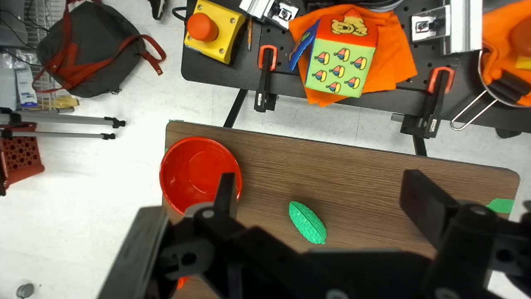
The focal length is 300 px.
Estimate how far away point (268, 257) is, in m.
0.086
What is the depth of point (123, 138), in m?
1.376
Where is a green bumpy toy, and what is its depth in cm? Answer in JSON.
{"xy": [308, 223], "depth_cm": 54.7}
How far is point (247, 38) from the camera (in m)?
0.531
